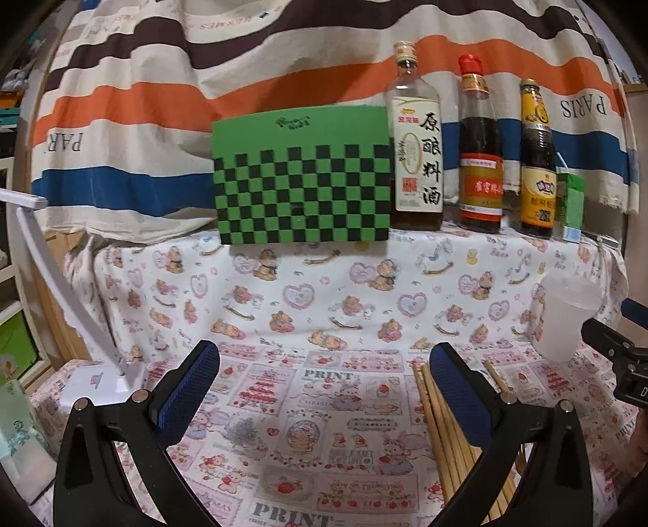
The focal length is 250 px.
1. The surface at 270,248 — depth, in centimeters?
27.1 cm
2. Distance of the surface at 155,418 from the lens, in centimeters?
5.5 cm
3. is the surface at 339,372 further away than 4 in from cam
Yep
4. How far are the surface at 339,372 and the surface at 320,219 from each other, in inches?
6.6 in
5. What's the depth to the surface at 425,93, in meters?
0.224 m
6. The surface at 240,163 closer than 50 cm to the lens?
Yep
